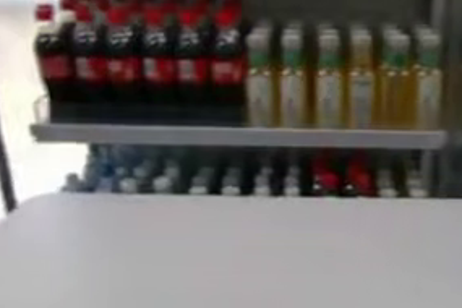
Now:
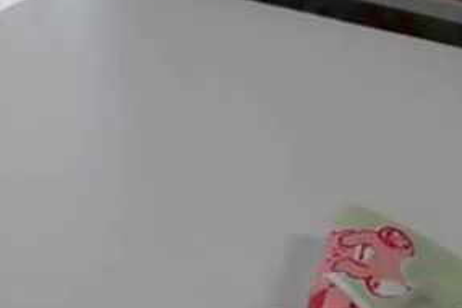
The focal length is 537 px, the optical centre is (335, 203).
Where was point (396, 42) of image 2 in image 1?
[311, 203]
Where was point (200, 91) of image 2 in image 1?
[117, 301]
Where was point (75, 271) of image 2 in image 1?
out of view
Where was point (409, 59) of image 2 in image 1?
[322, 217]
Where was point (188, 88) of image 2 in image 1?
[107, 299]
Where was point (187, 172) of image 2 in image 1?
out of view
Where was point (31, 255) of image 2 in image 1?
out of view
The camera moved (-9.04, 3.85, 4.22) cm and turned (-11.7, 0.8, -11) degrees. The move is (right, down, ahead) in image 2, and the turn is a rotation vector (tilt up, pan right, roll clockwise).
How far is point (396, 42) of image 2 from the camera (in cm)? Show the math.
In image 1: (311, 203)
Lens distortion: small
Without the rotation = (311, 203) rotated by (11.7, -0.8, 11) degrees = (314, 87)
Parallax in x = 314 - 396 = -82 px
Pixels from centre = 314 - 335 = -21 px
Depth = (focal length · move right - pixels from centre · move ahead) / parallax = (537 · (-9.04) - (-21) · 4.22) / (-82) = (-4854.48 - (-88.62)) / (-82) = -4765.86 / (-82) = 58.1 cm
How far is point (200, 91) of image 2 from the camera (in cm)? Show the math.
In image 1: (117, 301)
Lens distortion: small
Without the rotation = (117, 301) rotated by (11.7, -0.8, 11) degrees = (106, 147)
Parallax in x = 106 - 200 = -94 px
Pixels from centre = 106 - 335 = -229 px
Depth = (focal length · move right - pixels from centre · move ahead) / parallax = (537 · (-9.04) - (-229) · 4.22) / (-94) = (-4854.48 - (-966.38)) / (-94) = -3888.1 / (-94) = 41.4 cm
